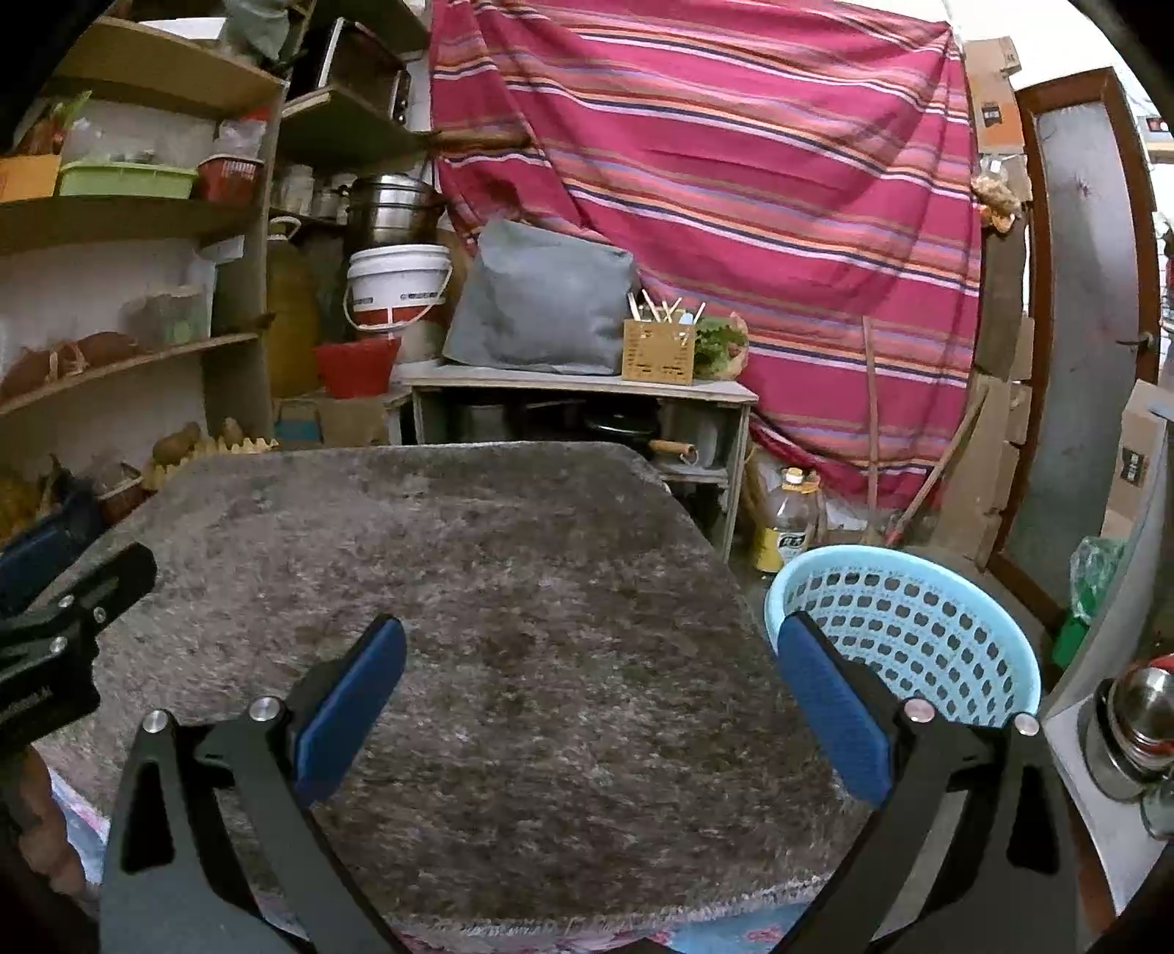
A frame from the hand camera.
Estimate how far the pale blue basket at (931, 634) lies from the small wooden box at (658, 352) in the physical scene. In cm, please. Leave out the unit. 73.4
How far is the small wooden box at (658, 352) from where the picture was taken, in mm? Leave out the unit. 902
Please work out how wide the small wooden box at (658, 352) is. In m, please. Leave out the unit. 0.146
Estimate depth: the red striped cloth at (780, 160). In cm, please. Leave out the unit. 96.1
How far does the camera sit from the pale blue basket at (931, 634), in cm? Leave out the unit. 32.6
